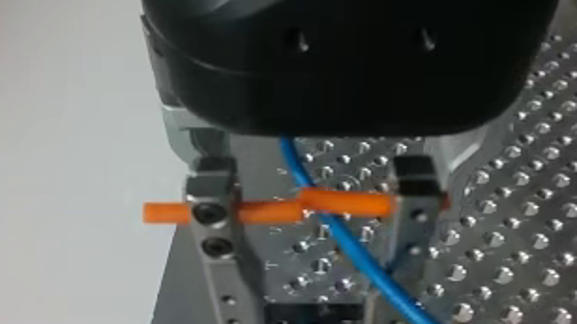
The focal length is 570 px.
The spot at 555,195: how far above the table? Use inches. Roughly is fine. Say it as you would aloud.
zero inches
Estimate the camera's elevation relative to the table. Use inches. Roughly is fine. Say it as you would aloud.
nine inches
